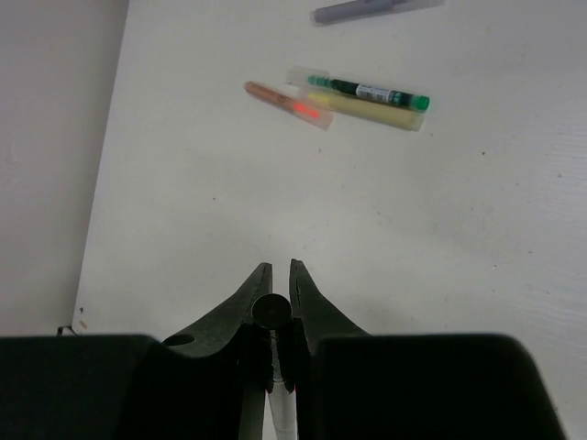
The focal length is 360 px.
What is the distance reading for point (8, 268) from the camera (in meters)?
0.576

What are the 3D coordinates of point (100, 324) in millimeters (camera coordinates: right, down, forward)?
(-306, 159, 564)

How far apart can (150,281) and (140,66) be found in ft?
1.055

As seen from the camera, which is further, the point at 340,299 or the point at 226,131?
the point at 226,131

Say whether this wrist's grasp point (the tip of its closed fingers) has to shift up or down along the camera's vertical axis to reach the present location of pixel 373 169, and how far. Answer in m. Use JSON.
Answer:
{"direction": "up", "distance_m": 0.061}

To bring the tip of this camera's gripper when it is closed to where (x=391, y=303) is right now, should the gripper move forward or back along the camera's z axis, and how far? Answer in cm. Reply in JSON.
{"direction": "forward", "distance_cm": 11.4}

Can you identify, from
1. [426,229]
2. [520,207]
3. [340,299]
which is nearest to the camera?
[520,207]

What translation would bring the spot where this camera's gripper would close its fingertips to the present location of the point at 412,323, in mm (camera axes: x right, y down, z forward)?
(87, 51, 103)

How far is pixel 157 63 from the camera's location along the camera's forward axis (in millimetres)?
507

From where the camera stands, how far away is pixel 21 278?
59.3cm

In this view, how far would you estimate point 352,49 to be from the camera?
0.983 feet

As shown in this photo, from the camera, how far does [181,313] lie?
1.404 ft

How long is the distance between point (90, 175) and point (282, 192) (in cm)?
46.6

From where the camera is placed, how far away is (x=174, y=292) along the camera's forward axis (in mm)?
439

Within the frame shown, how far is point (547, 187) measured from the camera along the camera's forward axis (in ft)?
0.682

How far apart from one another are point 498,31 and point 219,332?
25.7 centimetres

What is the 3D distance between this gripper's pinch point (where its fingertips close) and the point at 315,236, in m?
0.163

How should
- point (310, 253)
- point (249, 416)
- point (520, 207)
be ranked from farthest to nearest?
point (310, 253) > point (520, 207) > point (249, 416)

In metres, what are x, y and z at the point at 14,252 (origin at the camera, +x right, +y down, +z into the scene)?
(-0.454, 0.048, 0.578)

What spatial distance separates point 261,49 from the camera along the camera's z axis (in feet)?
1.215

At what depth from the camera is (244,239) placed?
1.204ft

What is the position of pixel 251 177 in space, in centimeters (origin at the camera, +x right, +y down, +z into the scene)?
(-4.4, -4.6, 36.6)

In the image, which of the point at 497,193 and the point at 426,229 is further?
the point at 426,229

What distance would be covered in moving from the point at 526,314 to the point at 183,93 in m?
0.429

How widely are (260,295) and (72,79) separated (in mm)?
654

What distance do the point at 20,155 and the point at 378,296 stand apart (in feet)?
1.940

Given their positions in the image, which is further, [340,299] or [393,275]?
[340,299]
